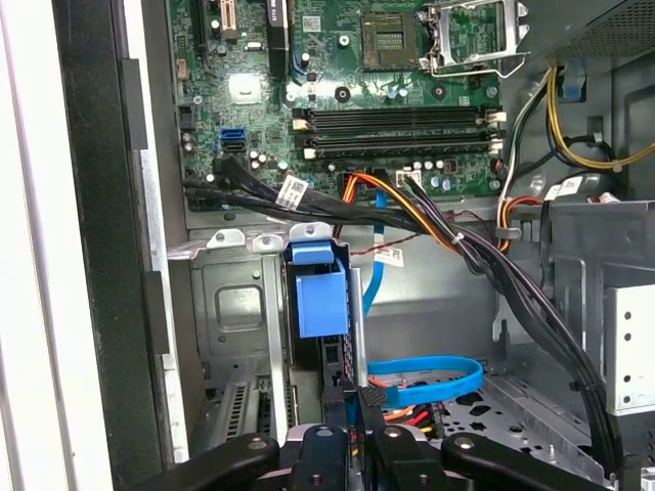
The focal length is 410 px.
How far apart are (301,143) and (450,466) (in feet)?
0.749

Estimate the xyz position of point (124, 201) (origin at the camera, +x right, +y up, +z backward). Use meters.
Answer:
(-0.070, 0.017, -0.141)

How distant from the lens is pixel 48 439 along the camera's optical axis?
14.4 centimetres

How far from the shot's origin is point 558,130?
297 millimetres

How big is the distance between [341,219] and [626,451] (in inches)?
8.00

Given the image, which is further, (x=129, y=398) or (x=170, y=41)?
(x=170, y=41)

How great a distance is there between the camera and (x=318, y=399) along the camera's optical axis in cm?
17.8

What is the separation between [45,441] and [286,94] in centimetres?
24.9

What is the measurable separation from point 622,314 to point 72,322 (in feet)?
0.749

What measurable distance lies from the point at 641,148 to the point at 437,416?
0.940 ft

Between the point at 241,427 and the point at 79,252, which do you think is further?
the point at 241,427

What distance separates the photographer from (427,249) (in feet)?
1.117

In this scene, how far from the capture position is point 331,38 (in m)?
0.299

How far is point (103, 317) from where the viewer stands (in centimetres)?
14.3

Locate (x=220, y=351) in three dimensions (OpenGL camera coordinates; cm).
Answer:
(-8.2, -8.0, -31.9)

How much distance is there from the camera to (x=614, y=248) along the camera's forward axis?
0.221 meters

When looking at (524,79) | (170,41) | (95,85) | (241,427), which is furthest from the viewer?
(524,79)

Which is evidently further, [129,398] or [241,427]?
[241,427]

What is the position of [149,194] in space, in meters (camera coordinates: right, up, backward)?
(-0.064, 0.020, -0.148)

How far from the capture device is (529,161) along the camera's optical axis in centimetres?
33.5

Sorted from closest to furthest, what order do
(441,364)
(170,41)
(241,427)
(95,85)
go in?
(95,85) → (441,364) → (241,427) → (170,41)

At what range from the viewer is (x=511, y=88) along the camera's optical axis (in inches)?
12.88

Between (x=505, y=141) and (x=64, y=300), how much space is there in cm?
31.9
